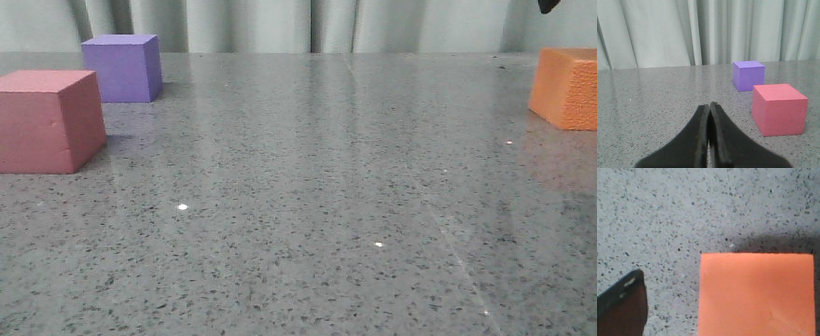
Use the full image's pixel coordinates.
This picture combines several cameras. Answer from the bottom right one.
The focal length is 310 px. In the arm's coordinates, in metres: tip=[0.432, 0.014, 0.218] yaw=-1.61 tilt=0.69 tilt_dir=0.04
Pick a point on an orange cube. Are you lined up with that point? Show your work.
Orange cube: pixel (757, 309)
Going straight down, the gripper lands at: (759, 296)
Error right in the picture ≈ -0.001 m
Error up in the picture ≈ -0.006 m
Picture right, in the arm's axes = (cos(yaw), sin(yaw)) = (cos(-1.61), sin(-1.61)) = (-0.039, -0.999)
Picture up, in the arm's axes = (-sin(yaw), cos(yaw)) = (0.999, -0.039)
Move = error right × picture right + error up × picture up = -0.001 × (-0.039, -0.999) + (-0.006) × (0.999, -0.039) = (-0.006, 0.001) m
New position = tip + move = (0.432, 0.014) + (-0.006, 0.001) = (0.426, 0.015) m
Length of the move = √((-0.006)² + 0.001²) = 0.006 m
Lined up (within 0.02 m)? 0.006 < 0.02, so yes
